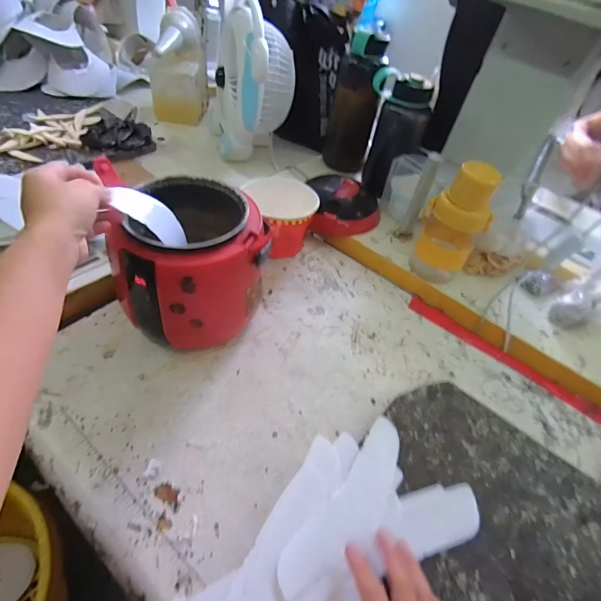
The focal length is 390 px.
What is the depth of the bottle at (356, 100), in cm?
74.8
